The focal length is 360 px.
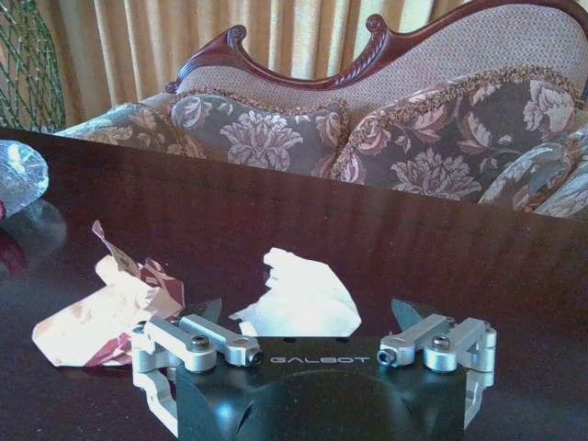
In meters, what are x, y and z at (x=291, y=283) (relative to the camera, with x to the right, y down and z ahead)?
(0.002, 0.047, 0.275)

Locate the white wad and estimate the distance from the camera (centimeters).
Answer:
[303,296], 25.9 centimeters

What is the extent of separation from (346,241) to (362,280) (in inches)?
2.21

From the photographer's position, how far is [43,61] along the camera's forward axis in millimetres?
1675

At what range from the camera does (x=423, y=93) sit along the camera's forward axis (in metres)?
1.245

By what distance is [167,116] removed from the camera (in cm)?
144.0

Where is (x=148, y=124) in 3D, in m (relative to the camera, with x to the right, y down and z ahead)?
(-0.532, -0.369, 1.348)

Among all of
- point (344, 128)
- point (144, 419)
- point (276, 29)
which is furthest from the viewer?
point (276, 29)

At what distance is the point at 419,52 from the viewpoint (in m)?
1.364

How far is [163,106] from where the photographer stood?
1480mm

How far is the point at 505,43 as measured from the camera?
1248 mm

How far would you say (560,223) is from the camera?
0.402m

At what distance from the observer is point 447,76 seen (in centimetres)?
131.3

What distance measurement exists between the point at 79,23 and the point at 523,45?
7.656 feet

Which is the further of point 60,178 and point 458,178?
point 458,178

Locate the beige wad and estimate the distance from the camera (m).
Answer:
(101, 312), 0.232 m

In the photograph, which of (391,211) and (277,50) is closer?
(391,211)

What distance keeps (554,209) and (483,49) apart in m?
0.727

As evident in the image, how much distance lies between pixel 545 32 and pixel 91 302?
5.164ft
